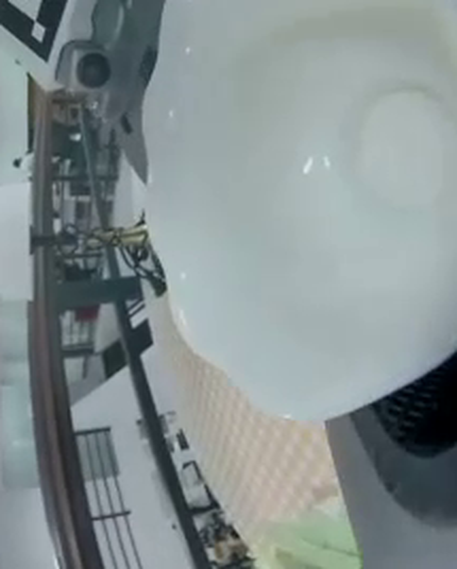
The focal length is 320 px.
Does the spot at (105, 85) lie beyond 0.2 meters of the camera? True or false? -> false
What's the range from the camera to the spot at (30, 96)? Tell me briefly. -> About 4.342 meters from the camera.
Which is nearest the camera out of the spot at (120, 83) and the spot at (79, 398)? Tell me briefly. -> The spot at (120, 83) is the nearer one.
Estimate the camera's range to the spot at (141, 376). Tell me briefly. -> 0.795 meters or so.
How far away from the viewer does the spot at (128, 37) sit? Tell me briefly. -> That's 0.115 meters.
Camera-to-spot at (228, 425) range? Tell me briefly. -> Estimated at 0.410 meters.
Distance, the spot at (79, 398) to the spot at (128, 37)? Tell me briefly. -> Straight line: 5.560 meters.
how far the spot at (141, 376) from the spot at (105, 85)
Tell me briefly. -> Just about 0.751 meters.
